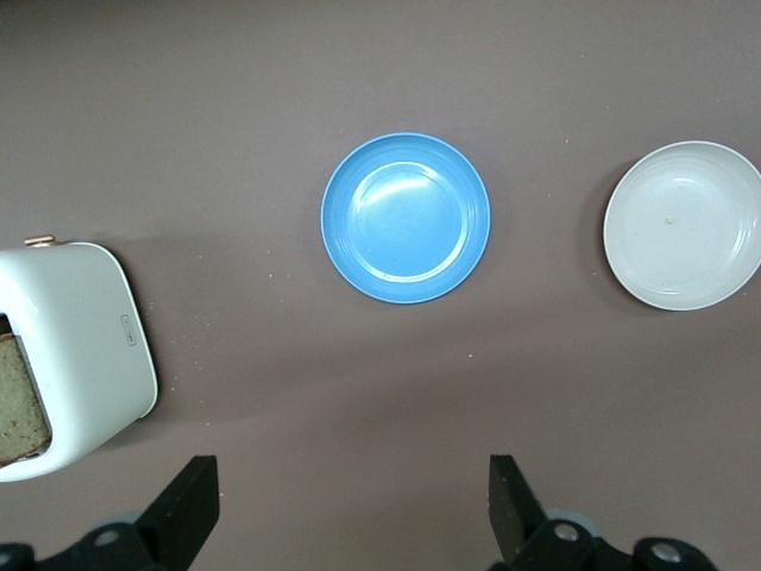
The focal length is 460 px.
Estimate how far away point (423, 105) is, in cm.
54.8
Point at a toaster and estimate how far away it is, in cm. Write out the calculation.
Position in the image: (67, 303)
Opposite edges: (79, 243), (79, 457)
Size in the image = 457 − 243 = 214 px
Actual size ≈ 23.3 cm
Distance from the camera = focal length × actual size / size in the image = 460 × 23.3 / 214 = 50.1 cm
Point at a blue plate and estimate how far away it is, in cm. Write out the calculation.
Position in the image: (406, 202)
Opposite edges: (405, 133), (405, 302)
Size in the image = 302 − 133 = 169 px
Actual size ≈ 19.9 cm
Distance from the camera = focal length × actual size / size in the image = 460 × 19.9 / 169 = 54.2 cm
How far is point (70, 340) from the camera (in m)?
0.448
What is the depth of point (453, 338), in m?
0.584
